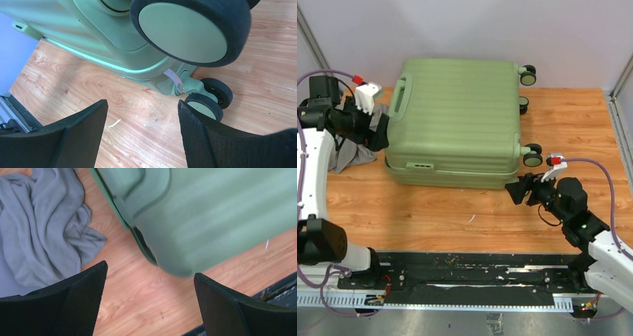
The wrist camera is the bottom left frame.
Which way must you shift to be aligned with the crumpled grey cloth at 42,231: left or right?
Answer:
left
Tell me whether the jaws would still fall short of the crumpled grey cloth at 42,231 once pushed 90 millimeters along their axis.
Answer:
Yes.
